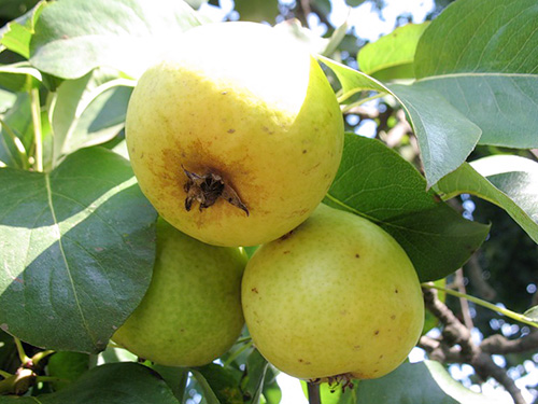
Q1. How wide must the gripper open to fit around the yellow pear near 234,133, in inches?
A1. 2.5 in.

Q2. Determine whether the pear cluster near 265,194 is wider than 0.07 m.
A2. Yes.

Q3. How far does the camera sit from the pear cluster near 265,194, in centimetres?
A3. 25.8 cm.

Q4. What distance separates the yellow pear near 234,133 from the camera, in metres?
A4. 0.247 m.

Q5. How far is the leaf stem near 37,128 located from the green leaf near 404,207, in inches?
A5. 6.0 in.

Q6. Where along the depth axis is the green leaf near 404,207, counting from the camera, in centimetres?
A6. 31.4 cm.

